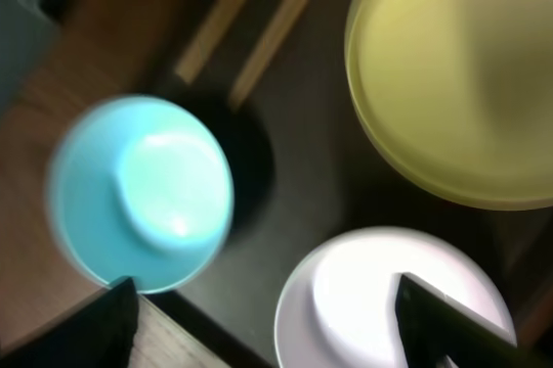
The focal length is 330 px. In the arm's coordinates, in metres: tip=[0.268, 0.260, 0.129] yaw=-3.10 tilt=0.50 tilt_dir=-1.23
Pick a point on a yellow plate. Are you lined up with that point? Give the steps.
Yellow plate: at (469, 67)
Where the gripper would land: (293, 242)
Offset right in the image ≈ 0.115 m
Offset up in the image ≈ 0.117 m
Image right, in the arm's axes = (cos(yaw), sin(yaw)) = (cos(-3.10), sin(-3.10)) = (-0.999, -0.042)
Image up, in the arm's axes = (-sin(yaw), cos(yaw)) = (0.042, -0.999)
Move = offset right × image right + offset up × image up = 0.115 × (-0.999, -0.042) + 0.117 × (0.042, -0.999) = (-0.110, -0.122) m
Target = tip + move = (0.268, 0.260) + (-0.110, -0.122) = (0.158, 0.138) m
Distance to move = √((-0.110)² + (-0.122)²) = 0.164 m
Lined up (within 0.02 m)? 0.164 ≥ 0.02, so no
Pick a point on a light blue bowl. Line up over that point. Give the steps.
Light blue bowl: at (141, 188)
Where the gripper would land: (293, 242)
Offset right in the image ≈ -0.114 m
Offset up in the image ≈ 0.037 m
Image right, in the arm's axes = (cos(yaw), sin(yaw)) = (cos(-3.10), sin(-3.10)) = (-0.999, -0.042)
Image up, in the arm's axes = (-sin(yaw), cos(yaw)) = (0.042, -0.999)
Move = offset right × image right + offset up × image up = -0.114 × (-0.999, -0.042) + 0.037 × (0.042, -0.999) = (0.115, -0.032) m
Target = tip + move = (0.268, 0.260) + (0.115, -0.032) = (0.383, 0.228) m
Distance to move = √(0.115² + (-0.032)²) = 0.119 m
Lined up before the move (within 0.02 m)? 0.119 ≥ 0.02, so no
